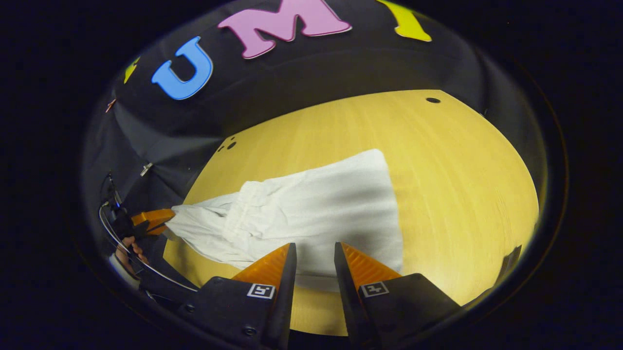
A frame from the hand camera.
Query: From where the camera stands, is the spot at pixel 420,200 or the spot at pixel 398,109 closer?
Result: The spot at pixel 420,200
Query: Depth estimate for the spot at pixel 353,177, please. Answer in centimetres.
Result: 24.2 centimeters
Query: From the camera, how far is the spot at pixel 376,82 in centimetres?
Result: 44.5 centimeters
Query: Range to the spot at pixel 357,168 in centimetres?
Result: 25.0 centimeters
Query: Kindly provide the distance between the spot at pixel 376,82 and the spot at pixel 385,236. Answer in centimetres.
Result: 58.8 centimeters
